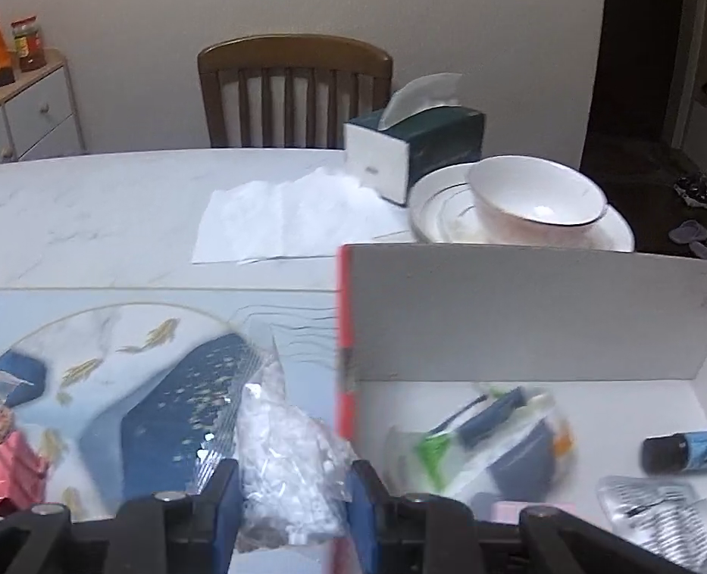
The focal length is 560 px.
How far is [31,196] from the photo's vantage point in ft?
2.063

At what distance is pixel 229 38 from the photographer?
3.953 feet

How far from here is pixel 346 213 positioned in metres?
0.563

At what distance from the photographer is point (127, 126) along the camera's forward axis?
1334mm

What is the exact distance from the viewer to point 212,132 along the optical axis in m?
1.313

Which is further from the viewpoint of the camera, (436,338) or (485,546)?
(436,338)

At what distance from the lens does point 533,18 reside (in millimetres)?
1153

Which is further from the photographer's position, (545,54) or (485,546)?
(545,54)

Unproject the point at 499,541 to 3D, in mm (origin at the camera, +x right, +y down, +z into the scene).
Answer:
(25, 41, 85)

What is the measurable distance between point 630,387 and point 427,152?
0.309 metres

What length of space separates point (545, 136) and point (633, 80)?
1844mm

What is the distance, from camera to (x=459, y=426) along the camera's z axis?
0.924ft

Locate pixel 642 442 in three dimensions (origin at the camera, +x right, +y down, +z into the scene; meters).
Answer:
(0.191, 0.096, 0.324)

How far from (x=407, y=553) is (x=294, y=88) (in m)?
1.289

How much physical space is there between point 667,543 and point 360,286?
0.780ft

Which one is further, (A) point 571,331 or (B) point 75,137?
(B) point 75,137

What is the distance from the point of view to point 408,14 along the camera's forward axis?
3.840 feet

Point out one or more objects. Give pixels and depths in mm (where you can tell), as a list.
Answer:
- foil blister pack (658,516): 276 mm
- paper sheet (286,221): 550 mm
- tissue box (414,146): 548 mm
- chair (294,88): 1267 mm
- small blue bottle (683,451): 302 mm
- bowl (528,203)
